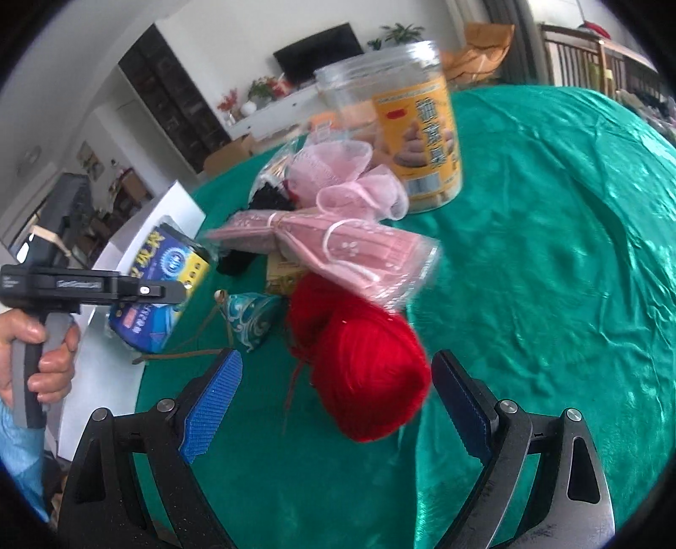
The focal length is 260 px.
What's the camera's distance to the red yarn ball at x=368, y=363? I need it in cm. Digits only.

10.8

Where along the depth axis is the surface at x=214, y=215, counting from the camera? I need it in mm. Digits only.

428

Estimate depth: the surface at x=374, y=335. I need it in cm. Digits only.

11.4

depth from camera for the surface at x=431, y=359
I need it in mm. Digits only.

142

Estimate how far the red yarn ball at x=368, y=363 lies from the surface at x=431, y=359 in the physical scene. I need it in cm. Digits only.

5.5

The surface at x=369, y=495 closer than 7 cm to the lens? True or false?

False

